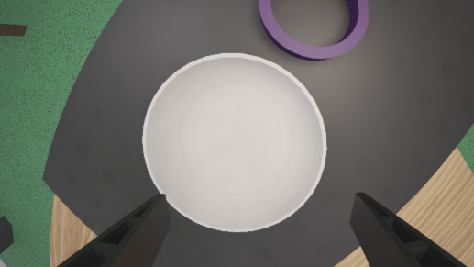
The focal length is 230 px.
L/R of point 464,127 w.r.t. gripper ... right
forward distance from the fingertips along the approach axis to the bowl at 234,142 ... 11.9 centimetres
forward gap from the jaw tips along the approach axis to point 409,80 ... 12.2 centimetres
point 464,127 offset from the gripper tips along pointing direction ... 11.8 centimetres
